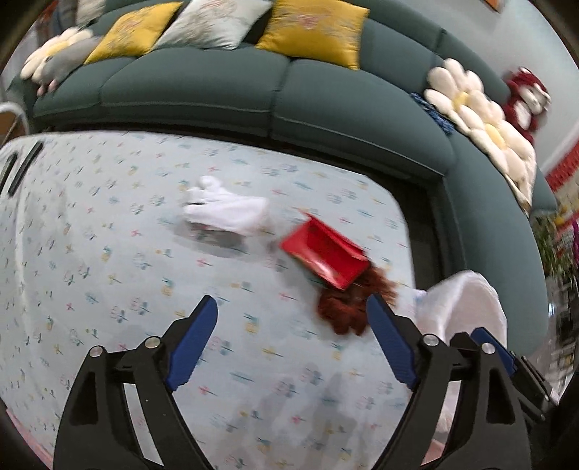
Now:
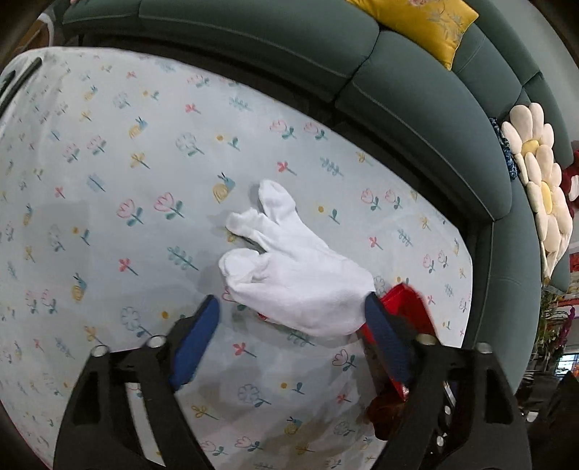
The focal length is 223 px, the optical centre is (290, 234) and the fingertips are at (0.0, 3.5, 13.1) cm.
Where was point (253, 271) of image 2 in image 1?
[199, 213]
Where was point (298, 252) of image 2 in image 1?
[223, 199]
